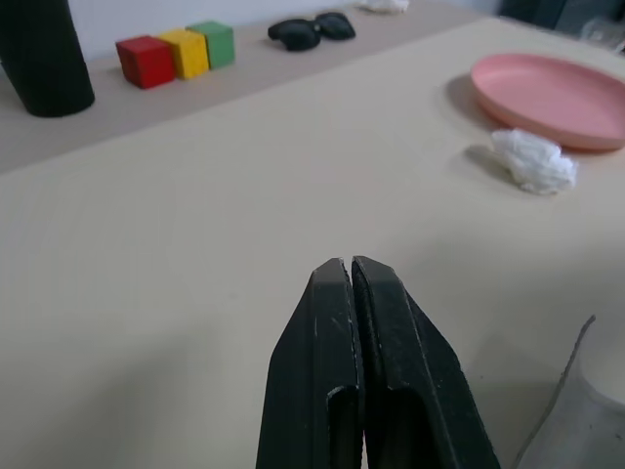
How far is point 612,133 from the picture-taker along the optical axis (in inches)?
14.91

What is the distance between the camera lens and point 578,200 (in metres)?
0.304

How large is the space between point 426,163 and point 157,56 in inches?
11.46

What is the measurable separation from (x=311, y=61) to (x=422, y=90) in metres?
0.145

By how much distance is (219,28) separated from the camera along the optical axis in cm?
43.3

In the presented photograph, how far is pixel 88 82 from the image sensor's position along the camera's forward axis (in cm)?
36.5

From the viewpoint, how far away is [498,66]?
453 mm

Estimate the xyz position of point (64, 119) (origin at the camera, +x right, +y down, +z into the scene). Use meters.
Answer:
(-0.226, -0.107, 0.349)

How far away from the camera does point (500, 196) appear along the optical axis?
11.82 inches

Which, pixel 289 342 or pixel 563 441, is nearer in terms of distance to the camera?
pixel 289 342

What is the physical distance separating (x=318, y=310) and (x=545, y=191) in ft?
0.996

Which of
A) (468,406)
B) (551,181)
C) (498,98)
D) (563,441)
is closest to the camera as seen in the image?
(468,406)

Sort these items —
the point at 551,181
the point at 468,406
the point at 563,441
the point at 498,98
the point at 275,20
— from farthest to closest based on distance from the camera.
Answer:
1. the point at 275,20
2. the point at 498,98
3. the point at 551,181
4. the point at 563,441
5. the point at 468,406

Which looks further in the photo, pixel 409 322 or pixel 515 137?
pixel 515 137

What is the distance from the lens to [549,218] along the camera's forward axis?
0.285m

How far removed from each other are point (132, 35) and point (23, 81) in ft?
0.589

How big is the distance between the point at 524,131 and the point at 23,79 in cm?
45.1

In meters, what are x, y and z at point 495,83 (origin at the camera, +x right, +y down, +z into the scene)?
(0.210, -0.175, 0.435)

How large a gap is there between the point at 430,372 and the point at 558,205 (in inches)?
11.66

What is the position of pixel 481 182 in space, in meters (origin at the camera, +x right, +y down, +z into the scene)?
(0.139, -0.044, 0.313)

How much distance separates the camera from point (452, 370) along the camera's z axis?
0.206 ft

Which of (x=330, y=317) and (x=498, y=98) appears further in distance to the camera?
(x=498, y=98)

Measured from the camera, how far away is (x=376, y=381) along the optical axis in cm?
6.1
